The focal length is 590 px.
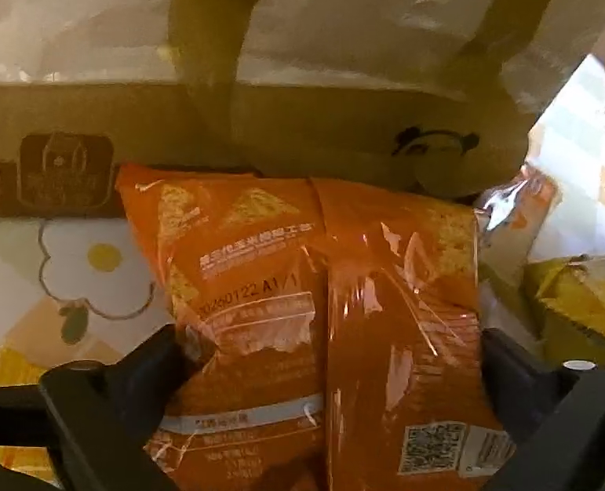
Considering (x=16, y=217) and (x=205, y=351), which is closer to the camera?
(x=205, y=351)

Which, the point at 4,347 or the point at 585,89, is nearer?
the point at 4,347

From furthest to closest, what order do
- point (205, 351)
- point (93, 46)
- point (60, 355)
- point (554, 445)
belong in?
point (60, 355)
point (93, 46)
point (205, 351)
point (554, 445)

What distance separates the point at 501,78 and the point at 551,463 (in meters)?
0.176

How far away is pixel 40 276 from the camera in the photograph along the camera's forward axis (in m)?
0.190

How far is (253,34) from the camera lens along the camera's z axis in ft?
0.540

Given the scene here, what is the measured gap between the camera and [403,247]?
0.142 metres

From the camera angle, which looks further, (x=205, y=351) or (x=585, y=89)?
(x=585, y=89)

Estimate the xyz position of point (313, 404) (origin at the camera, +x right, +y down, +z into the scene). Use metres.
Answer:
(0.002, 0.036, 0.130)

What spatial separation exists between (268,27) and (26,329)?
12.4cm

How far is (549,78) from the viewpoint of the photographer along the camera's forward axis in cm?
22.0

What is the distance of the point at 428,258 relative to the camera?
0.142 m

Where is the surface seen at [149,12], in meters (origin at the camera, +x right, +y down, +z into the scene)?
(-0.043, -0.063, 0.148)

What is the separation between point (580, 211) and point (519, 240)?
73 mm

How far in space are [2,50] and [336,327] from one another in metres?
0.118

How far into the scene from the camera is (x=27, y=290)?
0.607ft

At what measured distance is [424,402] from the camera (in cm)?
13.1

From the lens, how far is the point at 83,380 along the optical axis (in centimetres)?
9.7

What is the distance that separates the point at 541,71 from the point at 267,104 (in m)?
0.113

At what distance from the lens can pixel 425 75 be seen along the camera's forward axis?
199 millimetres

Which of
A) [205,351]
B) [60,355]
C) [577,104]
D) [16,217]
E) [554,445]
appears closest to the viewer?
[554,445]

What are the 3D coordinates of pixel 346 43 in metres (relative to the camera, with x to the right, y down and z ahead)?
(0.014, -0.064, 0.178)
